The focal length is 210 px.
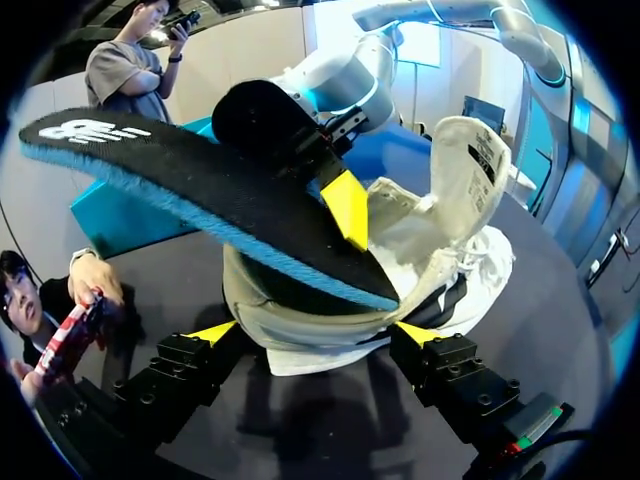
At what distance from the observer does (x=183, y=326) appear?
184 millimetres

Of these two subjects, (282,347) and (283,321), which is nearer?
(283,321)

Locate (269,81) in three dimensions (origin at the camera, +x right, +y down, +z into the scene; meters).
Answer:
(-0.037, -0.124, 0.123)

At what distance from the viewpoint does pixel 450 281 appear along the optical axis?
124mm

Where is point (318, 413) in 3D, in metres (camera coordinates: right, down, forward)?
(0.000, 0.133, 0.128)

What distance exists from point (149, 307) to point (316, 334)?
23.5 cm

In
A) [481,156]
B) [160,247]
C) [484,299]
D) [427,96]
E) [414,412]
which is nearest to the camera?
[481,156]

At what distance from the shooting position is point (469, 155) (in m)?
0.099

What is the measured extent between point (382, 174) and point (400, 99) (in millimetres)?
2005

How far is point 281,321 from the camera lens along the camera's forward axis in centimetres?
10.2

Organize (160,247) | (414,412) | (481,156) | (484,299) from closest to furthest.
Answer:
(481,156), (414,412), (484,299), (160,247)

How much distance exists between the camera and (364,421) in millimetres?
120

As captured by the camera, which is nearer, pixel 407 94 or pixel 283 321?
pixel 283 321

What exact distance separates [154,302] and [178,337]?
0.204 metres

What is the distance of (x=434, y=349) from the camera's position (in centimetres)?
6.6

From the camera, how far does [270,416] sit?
125mm

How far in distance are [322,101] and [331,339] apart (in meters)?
0.272

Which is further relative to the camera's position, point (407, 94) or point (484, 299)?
point (407, 94)

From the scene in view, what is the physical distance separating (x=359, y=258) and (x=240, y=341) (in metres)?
0.085

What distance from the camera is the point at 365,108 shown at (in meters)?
0.245

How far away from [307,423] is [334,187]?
0.173 metres

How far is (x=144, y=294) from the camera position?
21.2 centimetres

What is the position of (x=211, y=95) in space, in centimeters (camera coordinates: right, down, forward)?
(-115.1, -161.2, 164.2)
